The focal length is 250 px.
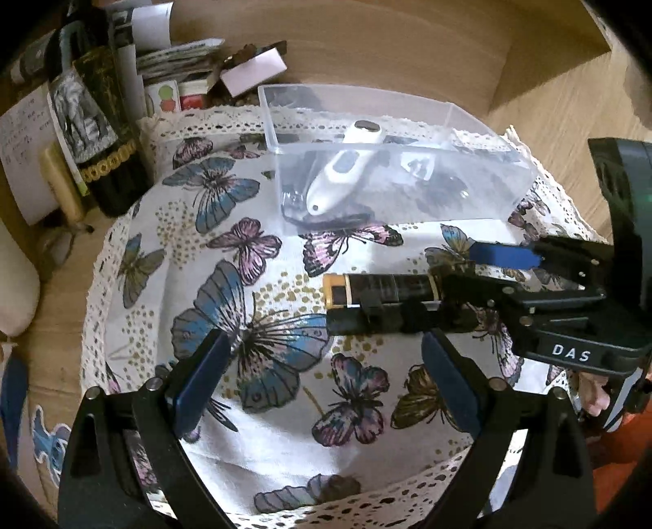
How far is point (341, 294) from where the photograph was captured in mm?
145

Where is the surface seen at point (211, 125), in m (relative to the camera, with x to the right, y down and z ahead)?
(-0.123, -0.147, 0.220)

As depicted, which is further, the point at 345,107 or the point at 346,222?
the point at 345,107

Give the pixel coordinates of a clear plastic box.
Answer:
(481, 200)

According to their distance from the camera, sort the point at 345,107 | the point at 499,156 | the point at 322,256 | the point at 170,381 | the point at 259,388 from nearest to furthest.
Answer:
the point at 170,381, the point at 259,388, the point at 322,256, the point at 499,156, the point at 345,107

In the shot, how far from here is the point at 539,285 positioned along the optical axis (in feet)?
0.600

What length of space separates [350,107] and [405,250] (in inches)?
7.71

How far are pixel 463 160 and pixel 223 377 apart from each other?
0.208m

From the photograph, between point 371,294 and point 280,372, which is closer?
point 280,372

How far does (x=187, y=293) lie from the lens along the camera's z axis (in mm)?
140

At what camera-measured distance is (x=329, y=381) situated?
0.123 metres

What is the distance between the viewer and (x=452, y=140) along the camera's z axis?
28.8 centimetres

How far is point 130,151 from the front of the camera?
158 millimetres

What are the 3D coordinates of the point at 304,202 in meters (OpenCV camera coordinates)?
(-0.014, -0.038, 0.155)

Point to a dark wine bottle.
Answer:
(98, 134)

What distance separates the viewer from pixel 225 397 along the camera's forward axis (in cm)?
10.9

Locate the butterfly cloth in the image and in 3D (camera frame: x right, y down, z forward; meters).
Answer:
[228,252], at (-0.067, -0.007, 0.162)

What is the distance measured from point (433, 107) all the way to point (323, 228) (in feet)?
0.812

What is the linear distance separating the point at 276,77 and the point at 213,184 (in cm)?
16.5

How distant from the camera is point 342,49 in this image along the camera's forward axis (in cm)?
26.6
